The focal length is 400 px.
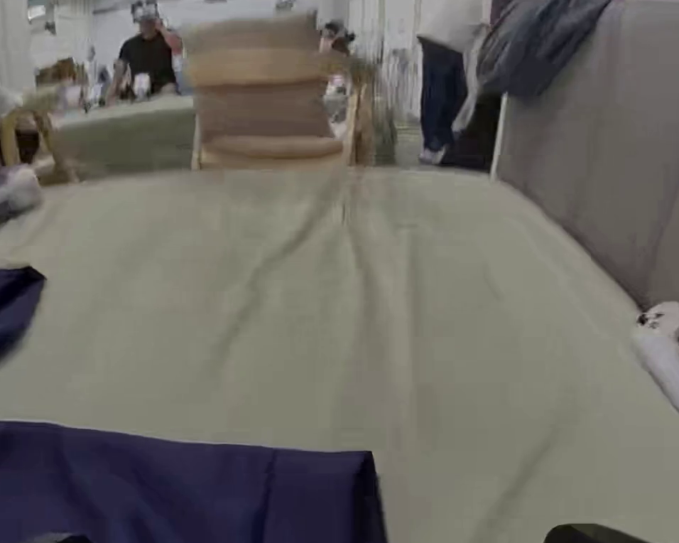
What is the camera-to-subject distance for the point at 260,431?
0.847 feet

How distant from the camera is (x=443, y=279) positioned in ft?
1.47

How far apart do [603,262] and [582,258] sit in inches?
1.72

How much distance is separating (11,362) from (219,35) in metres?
0.96

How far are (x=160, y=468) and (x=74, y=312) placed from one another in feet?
0.79

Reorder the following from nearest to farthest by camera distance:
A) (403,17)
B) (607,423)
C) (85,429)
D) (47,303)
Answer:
(85,429)
(607,423)
(47,303)
(403,17)

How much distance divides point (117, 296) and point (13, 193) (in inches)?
18.08

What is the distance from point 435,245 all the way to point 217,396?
1.145 ft

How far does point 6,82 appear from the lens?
2.33m

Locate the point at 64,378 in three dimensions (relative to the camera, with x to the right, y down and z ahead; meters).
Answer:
(-0.235, 0.083, 0.283)

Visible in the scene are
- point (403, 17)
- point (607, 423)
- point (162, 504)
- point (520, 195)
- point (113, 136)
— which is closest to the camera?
point (162, 504)

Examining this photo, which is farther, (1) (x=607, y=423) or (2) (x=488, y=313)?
(2) (x=488, y=313)

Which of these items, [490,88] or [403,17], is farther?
[403,17]

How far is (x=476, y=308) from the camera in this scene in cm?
40.2

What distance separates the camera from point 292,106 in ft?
3.53

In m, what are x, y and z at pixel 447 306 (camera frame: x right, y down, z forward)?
(0.111, 0.034, 0.402)

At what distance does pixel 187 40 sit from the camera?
3.227ft

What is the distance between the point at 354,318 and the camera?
378 mm

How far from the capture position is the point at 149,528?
17.9 centimetres

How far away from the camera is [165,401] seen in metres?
0.27

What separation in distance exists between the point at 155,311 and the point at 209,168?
1.02 m

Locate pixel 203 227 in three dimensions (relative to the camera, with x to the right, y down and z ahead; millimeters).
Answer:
(-190, -66, 549)

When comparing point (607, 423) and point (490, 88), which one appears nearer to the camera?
point (607, 423)
